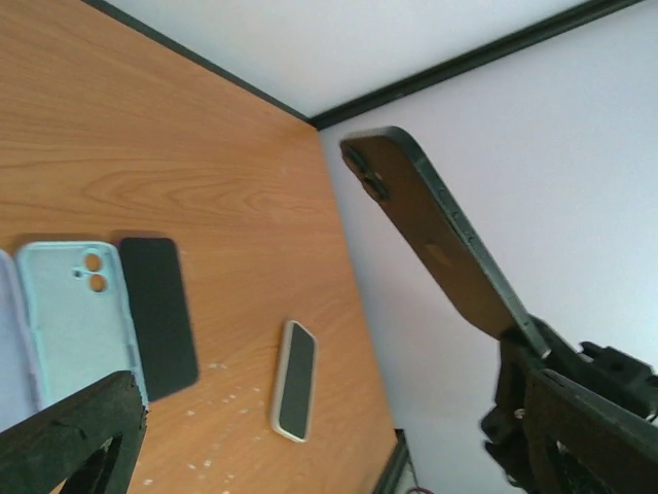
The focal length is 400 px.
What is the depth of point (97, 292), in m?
0.323
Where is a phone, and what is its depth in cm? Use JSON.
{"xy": [298, 354], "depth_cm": 56.3}
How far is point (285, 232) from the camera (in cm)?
64.6
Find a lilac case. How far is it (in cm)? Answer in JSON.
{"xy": [19, 386], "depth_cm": 25.7}
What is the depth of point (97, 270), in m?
0.329
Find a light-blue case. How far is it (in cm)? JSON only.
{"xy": [80, 326], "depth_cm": 30.3}
